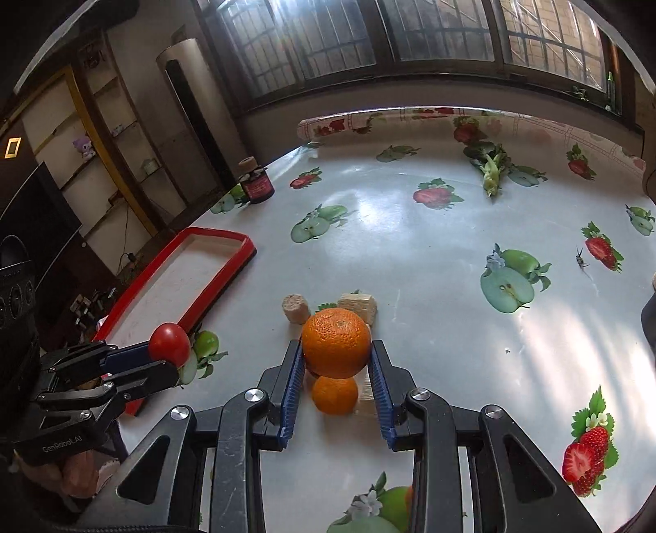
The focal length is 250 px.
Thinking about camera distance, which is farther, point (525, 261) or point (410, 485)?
point (525, 261)

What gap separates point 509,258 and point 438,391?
0.165 metres

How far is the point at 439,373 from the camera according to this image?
0.180m

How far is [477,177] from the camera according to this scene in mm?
341

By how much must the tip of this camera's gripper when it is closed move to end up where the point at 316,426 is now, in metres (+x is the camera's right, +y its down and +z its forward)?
(-0.016, 0.079, 0.049)

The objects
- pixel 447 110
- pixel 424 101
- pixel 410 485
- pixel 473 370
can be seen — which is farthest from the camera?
pixel 424 101

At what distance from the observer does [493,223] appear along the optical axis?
26.7cm

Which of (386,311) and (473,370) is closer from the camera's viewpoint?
(473,370)

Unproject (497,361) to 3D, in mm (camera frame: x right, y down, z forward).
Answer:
(134, 65, 169)

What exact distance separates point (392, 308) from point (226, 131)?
205.9 cm

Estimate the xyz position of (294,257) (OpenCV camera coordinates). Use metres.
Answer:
(-0.052, -0.032, 0.324)

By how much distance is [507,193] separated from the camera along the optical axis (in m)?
0.297

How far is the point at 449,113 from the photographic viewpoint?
0.373 metres

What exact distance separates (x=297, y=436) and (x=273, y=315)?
13.3 cm

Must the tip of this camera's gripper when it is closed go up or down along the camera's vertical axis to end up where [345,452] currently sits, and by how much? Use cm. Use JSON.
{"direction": "down", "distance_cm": 9.1}

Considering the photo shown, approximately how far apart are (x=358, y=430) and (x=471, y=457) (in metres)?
0.124

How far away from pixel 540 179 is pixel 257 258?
491mm

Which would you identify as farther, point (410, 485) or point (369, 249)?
point (369, 249)

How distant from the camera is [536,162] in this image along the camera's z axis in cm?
33.0

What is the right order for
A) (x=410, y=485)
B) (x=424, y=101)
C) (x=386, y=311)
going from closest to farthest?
(x=410, y=485) < (x=386, y=311) < (x=424, y=101)

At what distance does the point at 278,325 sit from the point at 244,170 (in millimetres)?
331

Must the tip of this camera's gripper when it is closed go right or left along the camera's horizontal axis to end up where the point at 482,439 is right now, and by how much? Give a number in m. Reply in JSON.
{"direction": "right", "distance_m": 0.047}

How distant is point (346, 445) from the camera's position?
16.2 centimetres

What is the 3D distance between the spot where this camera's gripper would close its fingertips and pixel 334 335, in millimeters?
21

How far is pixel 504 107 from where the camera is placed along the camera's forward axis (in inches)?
29.16

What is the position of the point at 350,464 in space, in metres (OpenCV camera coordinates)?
(0.012, 0.135, 0.151)

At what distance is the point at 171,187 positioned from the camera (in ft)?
5.571
